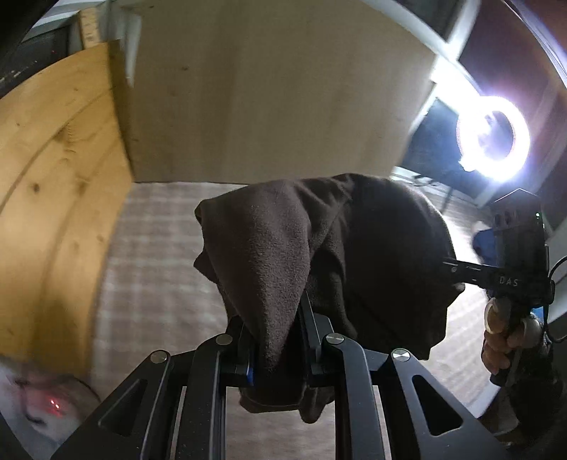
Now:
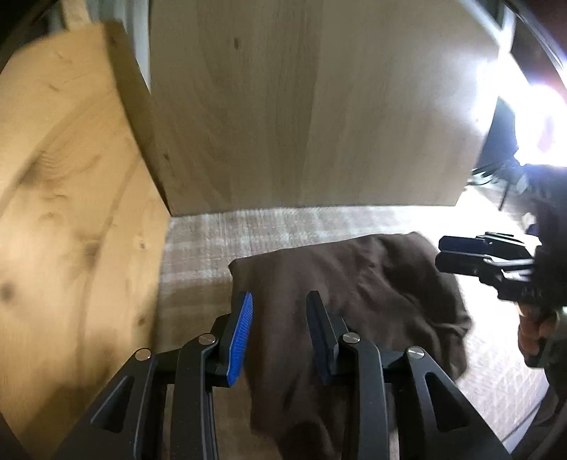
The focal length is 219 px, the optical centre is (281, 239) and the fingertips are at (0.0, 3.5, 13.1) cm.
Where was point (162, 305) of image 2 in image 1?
[115, 235]
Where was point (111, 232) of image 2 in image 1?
[95, 179]
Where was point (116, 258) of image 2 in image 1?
[95, 194]
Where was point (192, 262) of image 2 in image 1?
[140, 210]
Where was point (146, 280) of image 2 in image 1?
[109, 214]
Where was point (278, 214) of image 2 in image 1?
[204, 186]
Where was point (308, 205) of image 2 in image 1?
[228, 182]
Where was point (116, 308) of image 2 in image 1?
[87, 224]
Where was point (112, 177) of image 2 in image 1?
[101, 147]
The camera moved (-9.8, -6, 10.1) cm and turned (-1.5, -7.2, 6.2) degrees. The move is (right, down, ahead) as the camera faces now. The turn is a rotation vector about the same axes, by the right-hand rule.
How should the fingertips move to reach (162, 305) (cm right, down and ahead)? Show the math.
Same point in image 1: (115, 235)
Lens distortion: too large to triangulate
Depth ≈ 21.4 cm
Right of the camera ≈ -13.6 cm
Down from the camera ≈ 7.5 cm
From the fingertips = (right, down, depth) - fingertips = (-13.6, 7.5, 21.4) - (0.0, 3.5, 13.1) = (-13.6, 4.0, 8.3) cm
Between the fingers? no
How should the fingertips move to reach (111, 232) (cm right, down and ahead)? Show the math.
Same point in image 1: (95, 179)
Lens distortion: too large to triangulate
Depth ≈ 15.4 cm
Right of the camera ≈ -15.4 cm
Down from the camera ≈ -0.6 cm
From the fingertips = (right, down, depth) - fingertips = (-15.4, -0.6, 15.4) - (0.0, 3.5, 13.1) = (-15.4, -4.1, 2.3) cm
Between the fingers? no
